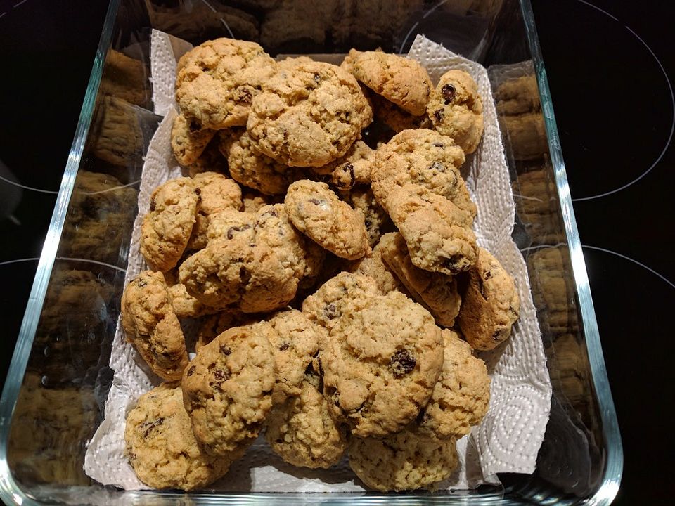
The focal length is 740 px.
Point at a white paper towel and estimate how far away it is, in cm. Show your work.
Position in the image: (506, 364)
Edge pixels: (116, 332), (534, 318)
Size in pixels = sqrt((534 - 116)^2 + (332 - 318)^2) = 418 px
Actual size: about 21.1 cm
Depth = focal length * actual size / size in pixels = 740 * 21.1 / 418 = 37.4 cm
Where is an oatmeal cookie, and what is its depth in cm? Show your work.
Position in the image: (382, 365)
Edge pixels: (355, 435), (407, 297)
Size in pixels = sqrt((407 - 355)^2 + (435 - 297)^2) = 147 px
Actual size: about 6.5 cm
Depth = focal length * actual size / size in pixels = 740 * 6.5 / 147 = 32.7 cm
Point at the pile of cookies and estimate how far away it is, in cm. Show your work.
Position in the image: (315, 270)
Edge pixels: (294, 464), (350, 53)
Size in pixels = sqrt((350 - 294)^2 + (464 - 53)^2) = 415 px
Actual size: about 20.5 cm
Depth = focal length * actual size / size in pixels = 740 * 20.5 / 415 = 36.6 cm
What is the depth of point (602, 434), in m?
0.324
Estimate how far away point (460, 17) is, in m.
0.447
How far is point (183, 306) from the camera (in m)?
0.371
